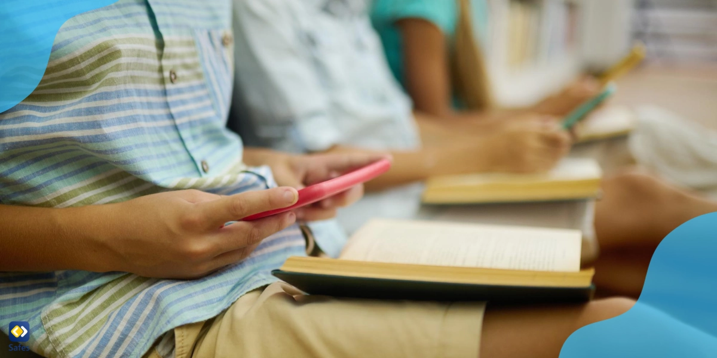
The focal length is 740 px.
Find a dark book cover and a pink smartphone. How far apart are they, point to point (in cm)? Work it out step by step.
Dark book cover: pixel (429, 290), depth ≈ 56.1 cm
Pink smartphone: pixel (331, 187), depth ≈ 58.4 cm
Difference in the image plane ≈ 10.7 cm
Depth difference = 58.4 - 56.1 = 2.3 cm
Straight-line distance = √(difference in the image plane² + depth difference²) = √(10.7² + 2.3²) = 10.9 cm
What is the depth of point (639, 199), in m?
0.857
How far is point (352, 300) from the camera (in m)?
0.595
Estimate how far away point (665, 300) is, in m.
0.566
